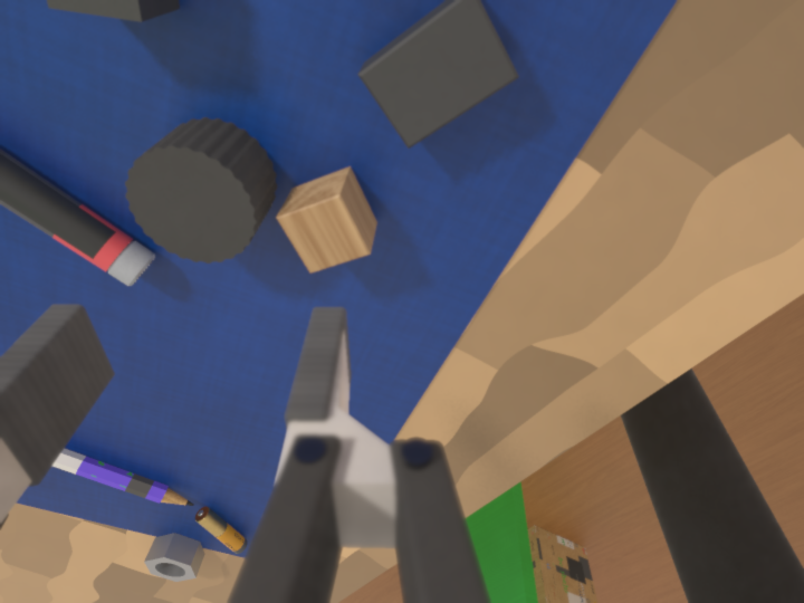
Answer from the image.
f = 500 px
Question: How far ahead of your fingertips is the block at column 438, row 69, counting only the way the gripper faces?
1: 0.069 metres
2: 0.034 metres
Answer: 1

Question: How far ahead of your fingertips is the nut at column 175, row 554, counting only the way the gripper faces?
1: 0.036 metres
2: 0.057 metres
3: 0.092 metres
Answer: 3

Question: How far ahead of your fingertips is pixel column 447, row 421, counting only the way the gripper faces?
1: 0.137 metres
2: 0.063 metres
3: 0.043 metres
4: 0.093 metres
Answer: 4

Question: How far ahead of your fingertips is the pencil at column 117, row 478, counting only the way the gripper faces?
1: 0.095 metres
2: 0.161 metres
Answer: 1

